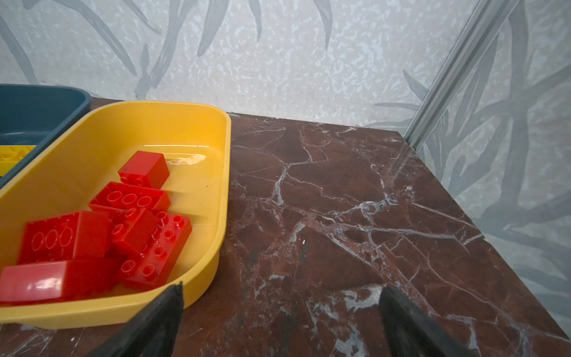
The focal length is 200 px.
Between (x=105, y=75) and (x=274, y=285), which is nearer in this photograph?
(x=274, y=285)

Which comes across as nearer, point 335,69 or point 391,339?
point 391,339

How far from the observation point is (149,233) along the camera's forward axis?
0.18 m

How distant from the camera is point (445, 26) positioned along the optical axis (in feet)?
1.16

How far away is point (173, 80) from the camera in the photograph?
1.326ft

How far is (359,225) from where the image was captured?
0.25m

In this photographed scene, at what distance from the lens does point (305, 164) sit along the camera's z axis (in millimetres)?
326

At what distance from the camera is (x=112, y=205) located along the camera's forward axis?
204 mm

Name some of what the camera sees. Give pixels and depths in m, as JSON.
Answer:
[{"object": "yellow tub", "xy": [216, 173], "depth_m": 0.282}]

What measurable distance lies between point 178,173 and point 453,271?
34.9 cm

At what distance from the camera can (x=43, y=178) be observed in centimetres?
17.4

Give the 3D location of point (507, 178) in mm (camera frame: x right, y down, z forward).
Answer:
(339, -3, 297)

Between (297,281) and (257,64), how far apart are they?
36.2cm

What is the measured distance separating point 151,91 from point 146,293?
0.42 metres

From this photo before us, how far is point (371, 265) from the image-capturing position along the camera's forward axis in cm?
21.5

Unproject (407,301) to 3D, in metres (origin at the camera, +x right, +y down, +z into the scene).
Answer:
(0.051, 0.044, 0.078)

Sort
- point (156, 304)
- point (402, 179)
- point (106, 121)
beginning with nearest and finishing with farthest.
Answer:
point (156, 304) < point (106, 121) < point (402, 179)

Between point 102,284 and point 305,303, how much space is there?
0.16m
